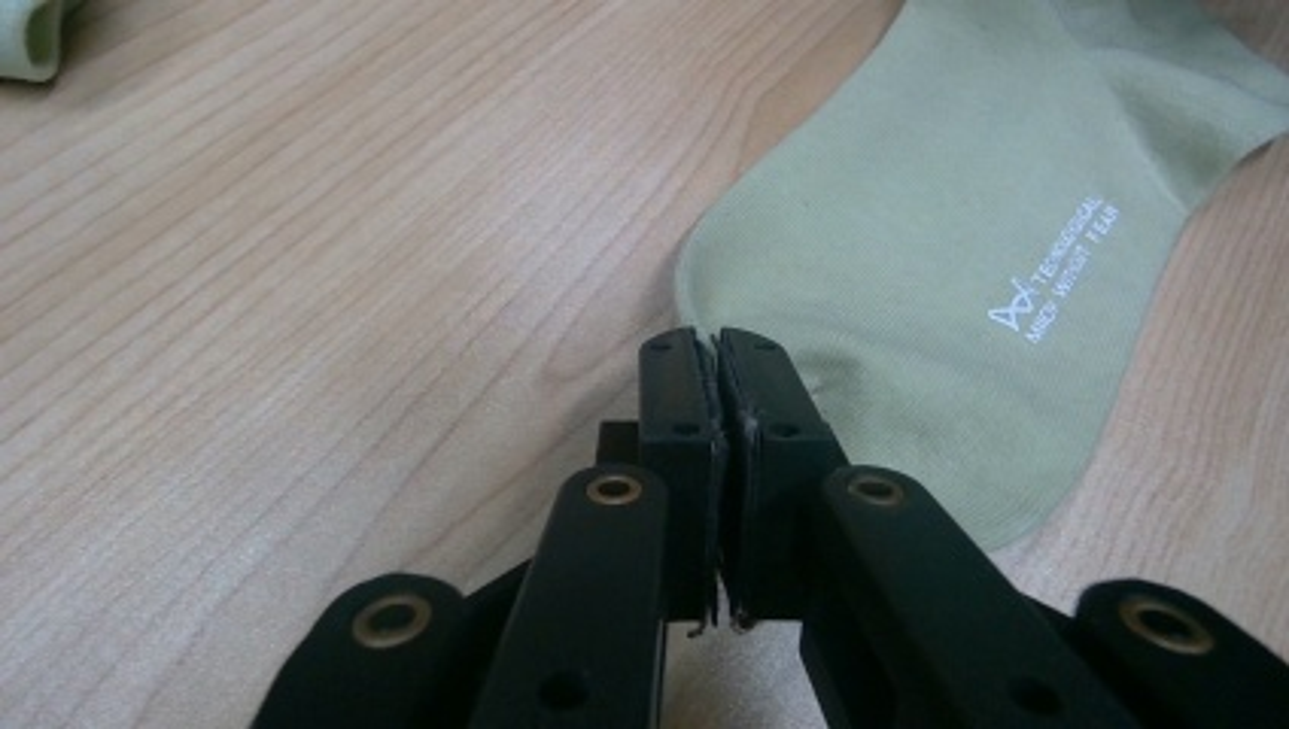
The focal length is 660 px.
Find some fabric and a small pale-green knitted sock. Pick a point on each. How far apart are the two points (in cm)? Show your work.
Fabric: pixel (41, 37), depth ≈ 12.5 cm
Small pale-green knitted sock: pixel (937, 244), depth ≈ 11.9 cm
Difference across the image ≈ 17.3 cm
Depth difference = 12.5 - 11.9 = 0.6 cm
Total distance = √(difference across the image² + depth difference²) = √(17.3² + 0.6²) = 17.3 cm
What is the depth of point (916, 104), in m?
0.142
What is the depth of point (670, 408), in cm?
8.1
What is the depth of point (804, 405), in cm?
8.1
